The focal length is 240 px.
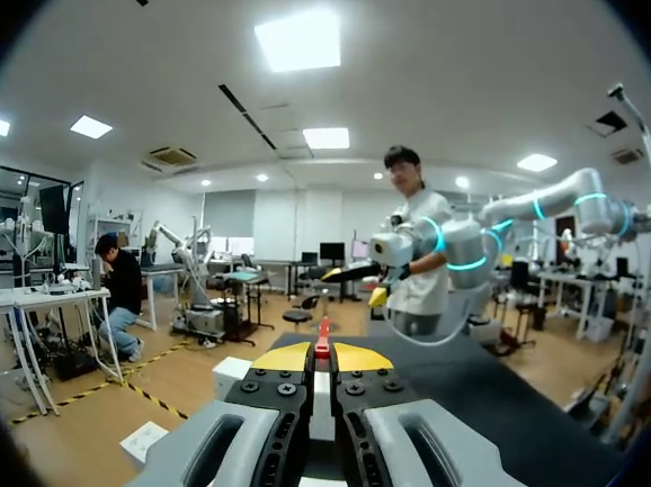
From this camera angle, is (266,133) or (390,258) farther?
(266,133)

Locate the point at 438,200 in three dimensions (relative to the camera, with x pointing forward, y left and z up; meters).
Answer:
(0.937, -0.487, 0.184)

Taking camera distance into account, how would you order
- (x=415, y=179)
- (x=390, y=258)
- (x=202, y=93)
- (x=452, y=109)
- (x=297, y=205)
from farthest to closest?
(x=297, y=205) → (x=452, y=109) → (x=202, y=93) → (x=415, y=179) → (x=390, y=258)

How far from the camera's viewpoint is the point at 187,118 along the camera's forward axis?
224.7cm

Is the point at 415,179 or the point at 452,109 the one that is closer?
the point at 415,179

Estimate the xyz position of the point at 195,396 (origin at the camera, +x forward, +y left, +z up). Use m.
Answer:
(1.250, 0.921, -1.089)

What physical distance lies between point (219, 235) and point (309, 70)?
4.835 metres

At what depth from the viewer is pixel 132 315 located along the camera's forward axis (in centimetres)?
154.0

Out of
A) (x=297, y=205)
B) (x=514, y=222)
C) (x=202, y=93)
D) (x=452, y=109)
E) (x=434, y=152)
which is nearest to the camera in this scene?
(x=514, y=222)

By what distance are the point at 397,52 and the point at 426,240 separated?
5.771 ft

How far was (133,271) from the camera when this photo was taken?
1569mm

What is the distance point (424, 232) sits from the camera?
545 mm

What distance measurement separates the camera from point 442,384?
1.464ft

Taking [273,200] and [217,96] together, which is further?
[273,200]

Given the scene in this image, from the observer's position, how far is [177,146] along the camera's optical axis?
292.7cm

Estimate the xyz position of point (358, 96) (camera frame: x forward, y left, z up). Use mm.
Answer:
(2065, -336, 1489)

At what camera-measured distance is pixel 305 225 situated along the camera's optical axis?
5267 mm

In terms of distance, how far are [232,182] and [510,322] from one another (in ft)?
18.947

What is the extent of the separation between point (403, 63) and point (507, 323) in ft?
11.659

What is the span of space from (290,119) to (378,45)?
149.6cm

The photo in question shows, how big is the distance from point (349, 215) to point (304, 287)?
1.973 meters

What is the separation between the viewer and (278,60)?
1.415 meters

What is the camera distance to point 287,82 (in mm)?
1851
